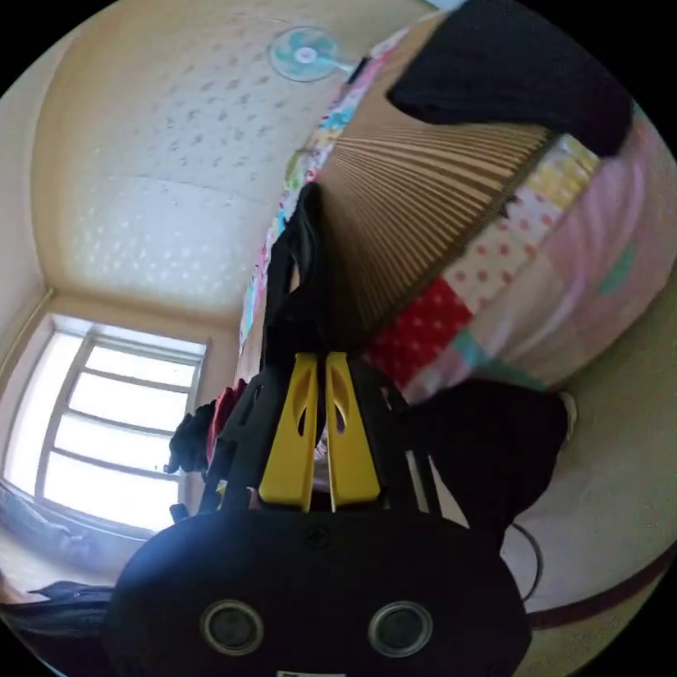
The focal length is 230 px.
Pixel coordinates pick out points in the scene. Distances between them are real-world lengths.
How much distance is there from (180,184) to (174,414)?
186.2cm

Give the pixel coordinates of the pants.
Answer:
(313, 274)

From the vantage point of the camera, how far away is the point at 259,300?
1158 mm

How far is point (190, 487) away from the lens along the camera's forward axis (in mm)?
1312

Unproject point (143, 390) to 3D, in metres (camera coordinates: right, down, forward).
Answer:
(-1.796, 0.444, 1.598)

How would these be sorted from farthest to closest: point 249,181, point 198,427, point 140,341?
point 140,341 → point 249,181 → point 198,427

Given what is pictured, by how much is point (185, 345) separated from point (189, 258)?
0.862m

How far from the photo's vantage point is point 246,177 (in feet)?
3.990

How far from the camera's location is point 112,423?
1254 mm

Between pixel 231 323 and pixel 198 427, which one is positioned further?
pixel 231 323

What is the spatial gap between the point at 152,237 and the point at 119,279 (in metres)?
0.665

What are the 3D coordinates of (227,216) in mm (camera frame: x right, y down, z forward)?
(-768, -895, 1407)

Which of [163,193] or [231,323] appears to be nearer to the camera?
[163,193]

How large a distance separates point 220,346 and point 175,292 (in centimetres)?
69.1

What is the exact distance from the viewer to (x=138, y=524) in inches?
36.35

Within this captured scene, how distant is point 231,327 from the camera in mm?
2196

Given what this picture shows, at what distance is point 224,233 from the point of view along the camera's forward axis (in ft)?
4.938

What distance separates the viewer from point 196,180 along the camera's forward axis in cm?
114.2
